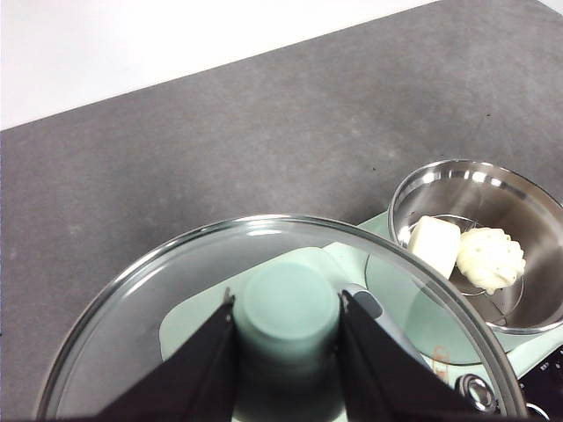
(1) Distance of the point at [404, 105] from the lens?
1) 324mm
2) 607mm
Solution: 2)
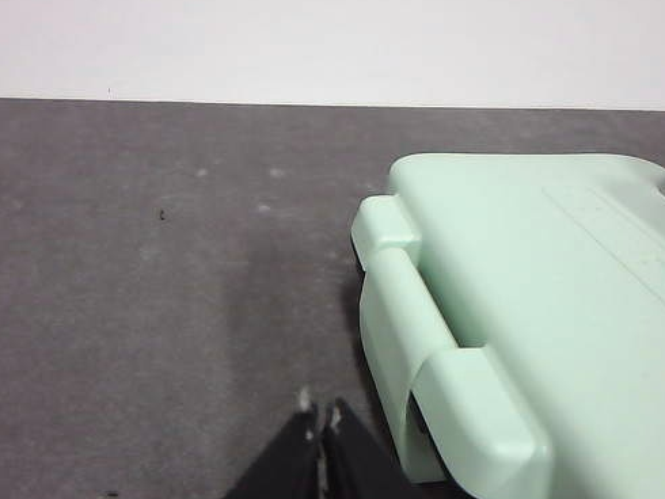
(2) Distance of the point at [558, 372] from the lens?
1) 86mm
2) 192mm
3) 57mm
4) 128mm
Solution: 2)
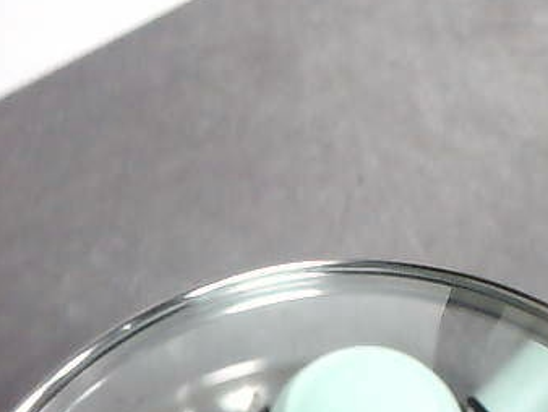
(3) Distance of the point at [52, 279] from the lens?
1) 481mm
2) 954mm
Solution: 1)
